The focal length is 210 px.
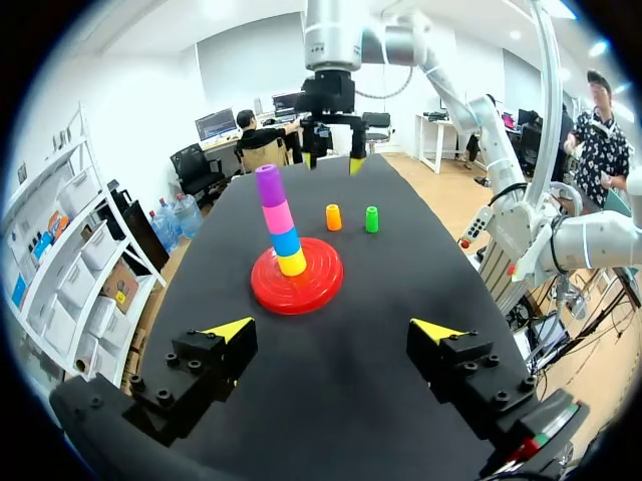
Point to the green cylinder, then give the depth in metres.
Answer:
[372,217], 0.443 metres

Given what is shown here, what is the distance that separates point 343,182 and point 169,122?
2.86 meters

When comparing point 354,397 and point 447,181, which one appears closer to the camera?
point 354,397

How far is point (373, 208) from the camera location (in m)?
0.44

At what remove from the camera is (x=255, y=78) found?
2.43m

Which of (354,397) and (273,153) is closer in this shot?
(354,397)

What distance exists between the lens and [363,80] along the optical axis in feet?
8.47

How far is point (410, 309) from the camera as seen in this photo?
1.012 feet

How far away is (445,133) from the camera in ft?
9.33

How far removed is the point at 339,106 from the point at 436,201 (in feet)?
6.76

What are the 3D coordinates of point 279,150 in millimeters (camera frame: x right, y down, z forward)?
(-521, -954, 1948)

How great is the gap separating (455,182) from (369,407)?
9.361 ft

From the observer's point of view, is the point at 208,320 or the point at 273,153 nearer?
the point at 208,320

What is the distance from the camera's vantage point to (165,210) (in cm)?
167.6

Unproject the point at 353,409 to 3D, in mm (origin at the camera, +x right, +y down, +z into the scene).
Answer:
(28, 203, 202)

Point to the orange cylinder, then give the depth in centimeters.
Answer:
(333, 215), 46.6 centimeters

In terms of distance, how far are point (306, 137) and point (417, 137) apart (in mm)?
3462

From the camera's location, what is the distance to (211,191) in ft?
7.92

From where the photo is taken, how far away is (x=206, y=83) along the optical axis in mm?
2276
